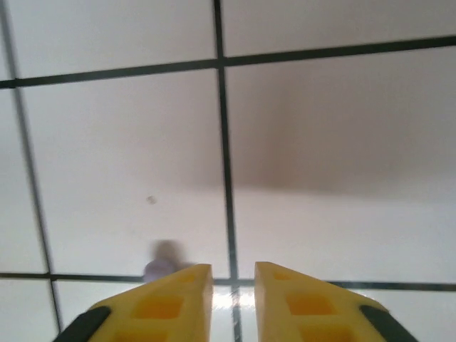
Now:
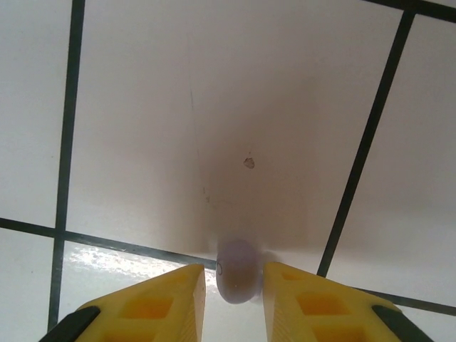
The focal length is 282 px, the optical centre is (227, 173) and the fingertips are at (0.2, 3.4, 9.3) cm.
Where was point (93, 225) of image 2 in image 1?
[72, 266]
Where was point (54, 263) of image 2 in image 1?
[54, 300]
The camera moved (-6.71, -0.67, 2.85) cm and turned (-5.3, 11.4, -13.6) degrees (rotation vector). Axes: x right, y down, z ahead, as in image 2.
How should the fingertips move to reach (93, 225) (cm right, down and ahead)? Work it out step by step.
Match in image 1: (72, 266)
Lens distortion: small
Corrected for the turn = (72, 266) rotated by (5.3, -11.4, 13.6) degrees = (-24, 199)
Shift in x = -24 - 93 = -117 px
Pixels from centre = -24 - 227 = -251 px
Depth = (focal length * move right - pixels from centre * move ahead) / shift = (282 * (-6.71) - (-251) * 2.85) / (-117) = (-1892.22 - (-715.35)) / (-117) = -1176.87 / (-117) = 10.1 cm
Right of the camera = (x - centre x) * depth / focal length = (93 - 227) * 10.1 / 282 = -4.8 cm
Down from the camera = (y - centre y) * depth / focal length = (225 - 173) * 10.1 / 282 = 1.9 cm
Offset = (right, down, depth) - fingertips = (-4.8, 1.9, 10.1) - (0.2, 3.4, 9.3) = (-5.0, -1.5, 0.8) cm
Is that point where the fingertips would close? no
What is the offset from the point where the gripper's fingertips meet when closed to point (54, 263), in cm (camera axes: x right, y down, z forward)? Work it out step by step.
Match in image 1: (54, 300)
Lens distortion: small
Corrected for the turn = (54, 300) rotated by (5.3, -11.4, 13.6) degrees = (-54, 232)
Shift in x = -54 - 54 = -108 px
Pixels from centre = -54 - 227 = -281 px
Depth = (focal length * move right - pixels from centre * move ahead) / shift = (282 * (-6.71) - (-281) * 2.85) / (-108) = (-1892.22 - (-800.85)) / (-108) = -1091.37 / (-108) = 10.1 cm
Right of the camera = (x - centre x) * depth / focal length = (54 - 227) * 10.1 / 282 = -6.2 cm
Down from the camera = (y - centre y) * depth / focal length = (263 - 173) * 10.1 / 282 = 3.2 cm
Offset = (right, down, depth) - fingertips = (-6.2, 3.2, 10.1) - (0.2, 3.4, 9.3) = (-6.4, -0.2, 0.8) cm
Is that point where the fingertips would close? no
